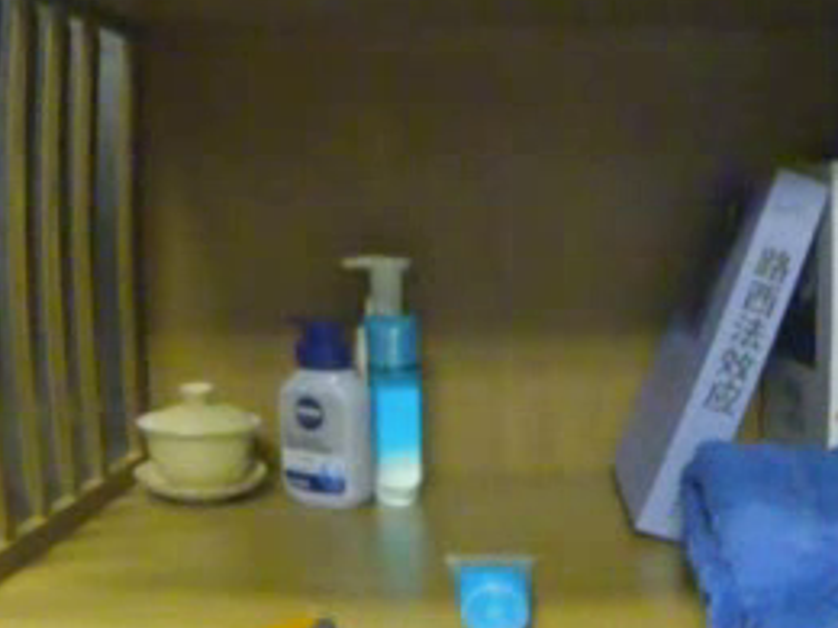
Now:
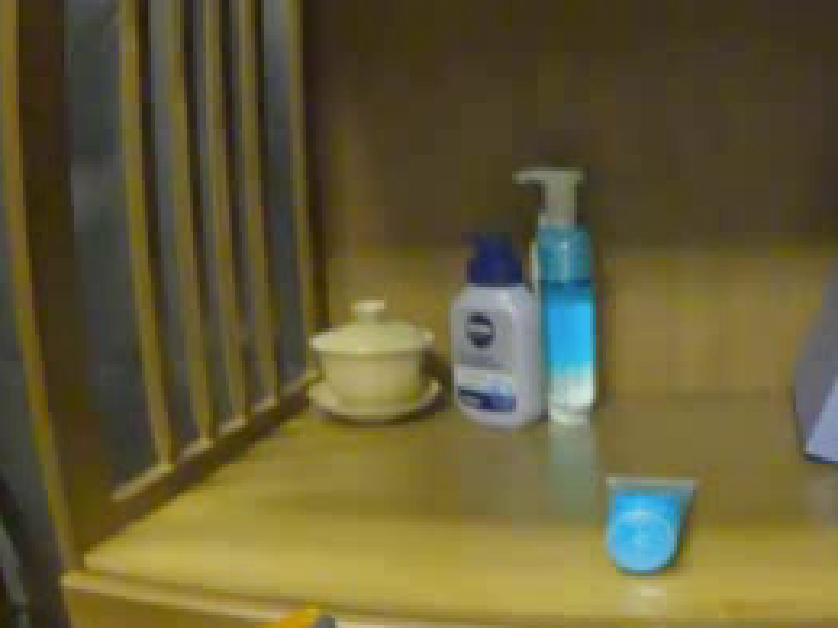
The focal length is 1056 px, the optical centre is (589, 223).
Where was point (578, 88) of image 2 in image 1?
[405, 177]
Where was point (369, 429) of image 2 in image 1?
[196, 510]
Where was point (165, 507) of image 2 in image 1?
[5, 582]
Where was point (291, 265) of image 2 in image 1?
[116, 345]
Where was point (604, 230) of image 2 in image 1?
[428, 317]
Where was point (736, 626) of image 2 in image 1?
out of view
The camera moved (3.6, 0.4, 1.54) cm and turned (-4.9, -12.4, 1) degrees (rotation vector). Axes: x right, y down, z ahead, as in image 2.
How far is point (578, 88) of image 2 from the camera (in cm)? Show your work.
In image 1: (405, 177)
Lens distortion: too large to triangulate
Estimated depth ≈ 72.5 cm
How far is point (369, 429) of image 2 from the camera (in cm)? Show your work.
In image 1: (196, 510)
Lens distortion: too large to triangulate
Estimated depth ≈ 65.5 cm
